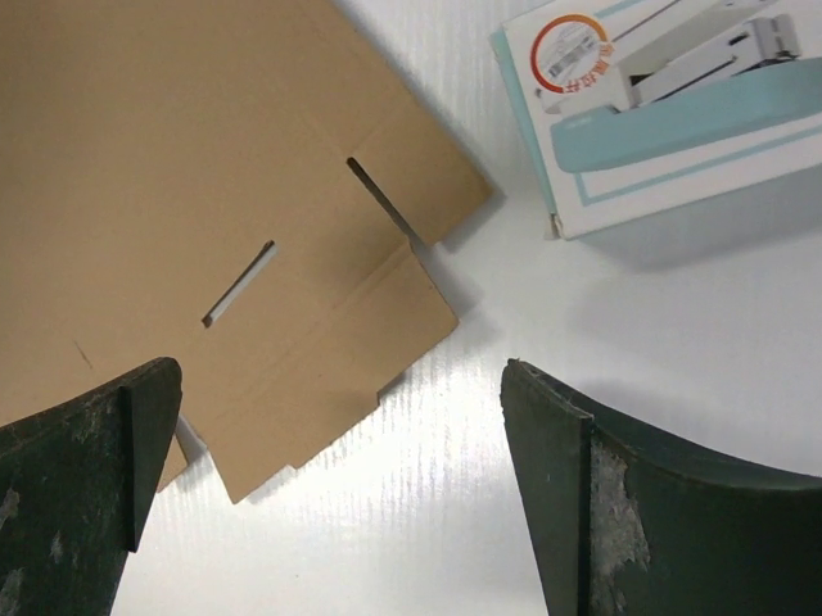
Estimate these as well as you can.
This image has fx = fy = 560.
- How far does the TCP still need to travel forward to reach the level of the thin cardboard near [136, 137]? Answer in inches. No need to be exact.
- 5 in.
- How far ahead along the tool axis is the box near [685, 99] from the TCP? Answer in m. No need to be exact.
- 0.03 m.
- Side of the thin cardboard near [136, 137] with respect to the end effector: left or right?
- Left.
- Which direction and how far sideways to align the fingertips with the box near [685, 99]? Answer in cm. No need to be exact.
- Right: 8 cm.
